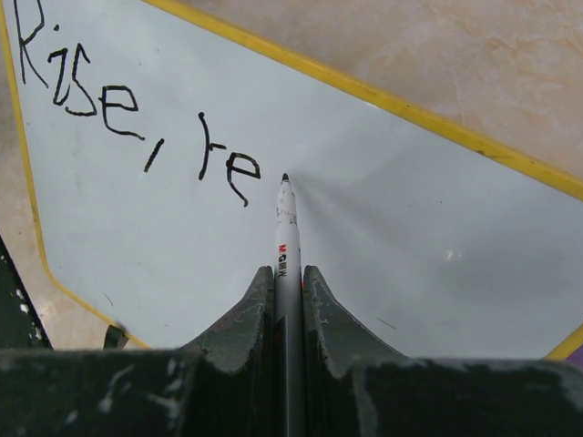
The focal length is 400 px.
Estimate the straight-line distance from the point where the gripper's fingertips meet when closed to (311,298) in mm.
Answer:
42

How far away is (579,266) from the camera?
5.82 inches

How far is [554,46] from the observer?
1.160 feet

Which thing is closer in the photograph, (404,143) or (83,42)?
(404,143)

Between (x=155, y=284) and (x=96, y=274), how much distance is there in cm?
7.5

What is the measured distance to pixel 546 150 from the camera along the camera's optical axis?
1.112 feet

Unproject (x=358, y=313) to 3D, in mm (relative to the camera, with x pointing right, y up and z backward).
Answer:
(36, -51, -208)

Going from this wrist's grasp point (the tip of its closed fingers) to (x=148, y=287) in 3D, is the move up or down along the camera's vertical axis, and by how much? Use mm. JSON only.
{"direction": "down", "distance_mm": 30}

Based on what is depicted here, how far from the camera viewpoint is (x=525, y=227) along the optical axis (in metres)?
0.150

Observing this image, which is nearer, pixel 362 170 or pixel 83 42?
pixel 362 170

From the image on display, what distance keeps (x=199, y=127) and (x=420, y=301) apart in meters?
0.138

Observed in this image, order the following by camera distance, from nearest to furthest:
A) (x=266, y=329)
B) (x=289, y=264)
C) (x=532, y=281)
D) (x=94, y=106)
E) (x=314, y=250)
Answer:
1. (x=266, y=329)
2. (x=289, y=264)
3. (x=532, y=281)
4. (x=314, y=250)
5. (x=94, y=106)

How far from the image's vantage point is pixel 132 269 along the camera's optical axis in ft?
0.968

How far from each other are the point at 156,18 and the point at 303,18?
271mm

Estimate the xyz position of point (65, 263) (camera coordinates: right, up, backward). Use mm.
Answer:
(-199, -40, -350)

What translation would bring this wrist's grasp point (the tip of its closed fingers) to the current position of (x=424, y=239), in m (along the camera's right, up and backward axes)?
(0.058, 0.012, -0.022)

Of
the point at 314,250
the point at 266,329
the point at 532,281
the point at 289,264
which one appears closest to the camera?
the point at 266,329

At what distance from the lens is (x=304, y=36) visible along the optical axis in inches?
16.00

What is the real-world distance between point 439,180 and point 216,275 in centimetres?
14.8

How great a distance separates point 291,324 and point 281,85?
0.104 metres

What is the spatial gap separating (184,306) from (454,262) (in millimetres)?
190

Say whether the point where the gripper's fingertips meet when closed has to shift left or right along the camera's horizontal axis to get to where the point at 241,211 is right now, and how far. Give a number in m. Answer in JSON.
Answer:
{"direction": "left", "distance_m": 0.027}

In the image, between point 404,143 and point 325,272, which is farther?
point 325,272

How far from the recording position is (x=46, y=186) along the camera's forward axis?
0.304m

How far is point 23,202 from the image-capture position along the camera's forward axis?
44.1 centimetres

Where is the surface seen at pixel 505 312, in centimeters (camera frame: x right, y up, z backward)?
(9.5, -4.2, -17.1)

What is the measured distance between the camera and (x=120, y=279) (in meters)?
0.310
